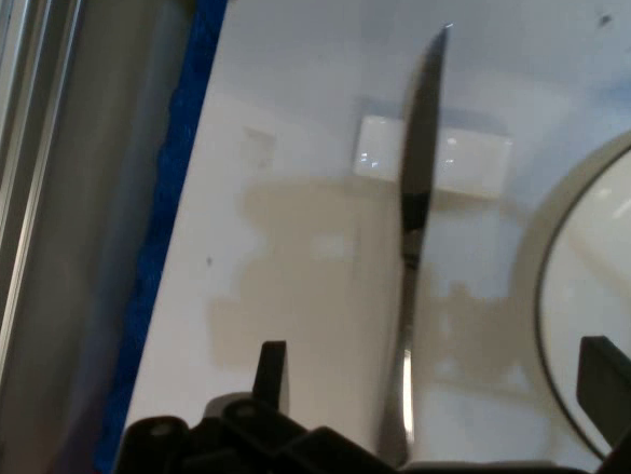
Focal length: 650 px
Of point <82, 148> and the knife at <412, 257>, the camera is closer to the knife at <412, 257>.
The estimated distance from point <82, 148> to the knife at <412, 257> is 0.37 m.
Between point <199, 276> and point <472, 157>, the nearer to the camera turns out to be point <472, 157>.
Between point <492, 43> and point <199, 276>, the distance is 0.20 m.
